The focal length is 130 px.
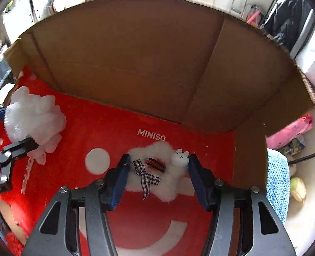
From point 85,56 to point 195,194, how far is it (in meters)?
0.190

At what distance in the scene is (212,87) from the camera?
0.095 meters

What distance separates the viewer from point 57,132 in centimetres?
12.9

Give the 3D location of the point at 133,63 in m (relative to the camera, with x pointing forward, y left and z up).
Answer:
(0.095, 0.020, 0.053)

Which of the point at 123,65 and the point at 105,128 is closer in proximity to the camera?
the point at 123,65

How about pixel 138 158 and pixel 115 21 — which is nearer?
pixel 115 21

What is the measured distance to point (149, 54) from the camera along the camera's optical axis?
84 mm

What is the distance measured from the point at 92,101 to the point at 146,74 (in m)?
0.112

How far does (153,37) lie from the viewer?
0.070 meters

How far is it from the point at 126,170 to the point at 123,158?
0.012 metres

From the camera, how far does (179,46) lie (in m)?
0.072

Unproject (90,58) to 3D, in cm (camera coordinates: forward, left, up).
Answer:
(9.8, 6.4, 6.6)

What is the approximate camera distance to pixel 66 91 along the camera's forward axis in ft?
0.557

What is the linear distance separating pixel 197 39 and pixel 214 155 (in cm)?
13.3

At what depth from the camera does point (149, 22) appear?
61mm

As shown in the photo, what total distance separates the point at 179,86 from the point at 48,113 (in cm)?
15.3

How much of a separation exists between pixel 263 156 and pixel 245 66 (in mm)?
73

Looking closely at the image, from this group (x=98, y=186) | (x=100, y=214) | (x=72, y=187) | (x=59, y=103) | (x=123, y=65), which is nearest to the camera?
(x=100, y=214)

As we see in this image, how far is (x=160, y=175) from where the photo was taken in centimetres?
10.8

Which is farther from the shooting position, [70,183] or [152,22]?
[70,183]

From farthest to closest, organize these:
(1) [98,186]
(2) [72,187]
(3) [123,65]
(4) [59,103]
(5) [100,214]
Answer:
(4) [59,103]
(2) [72,187]
(3) [123,65]
(1) [98,186]
(5) [100,214]

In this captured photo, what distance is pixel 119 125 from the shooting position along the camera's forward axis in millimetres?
161

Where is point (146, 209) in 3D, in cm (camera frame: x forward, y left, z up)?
(12.3, 1.2, -9.1)
